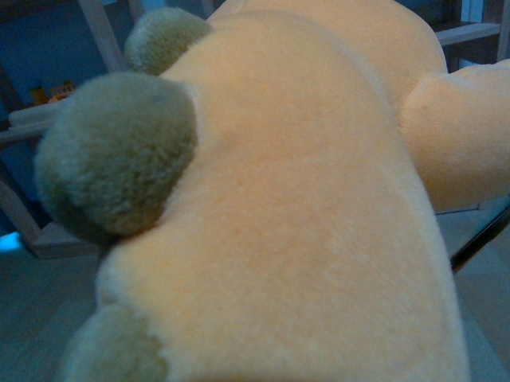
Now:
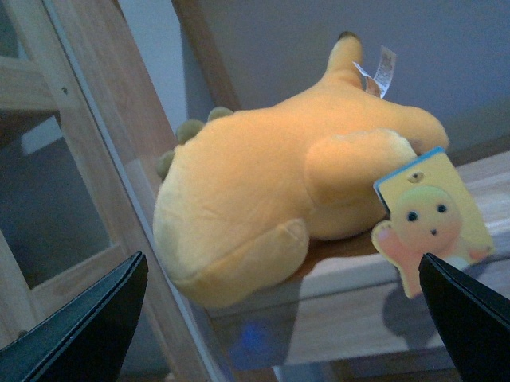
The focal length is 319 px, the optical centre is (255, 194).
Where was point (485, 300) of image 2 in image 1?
on the gripper
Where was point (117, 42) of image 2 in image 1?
out of view
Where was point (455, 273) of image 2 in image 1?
on the gripper
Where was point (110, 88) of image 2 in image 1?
out of view
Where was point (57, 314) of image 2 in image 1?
on the gripper
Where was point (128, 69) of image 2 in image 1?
out of view
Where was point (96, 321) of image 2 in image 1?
on the gripper
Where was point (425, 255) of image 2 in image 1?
on the gripper
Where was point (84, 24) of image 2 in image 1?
out of view
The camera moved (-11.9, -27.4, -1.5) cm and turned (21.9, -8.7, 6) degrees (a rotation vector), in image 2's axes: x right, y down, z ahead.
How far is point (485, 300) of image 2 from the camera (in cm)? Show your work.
In image 1: it moves with the camera, so can't triangulate
Depth ≈ 7.6 cm
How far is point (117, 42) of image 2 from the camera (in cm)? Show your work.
In image 1: out of view, so can't triangulate
Depth ≈ 27.1 cm
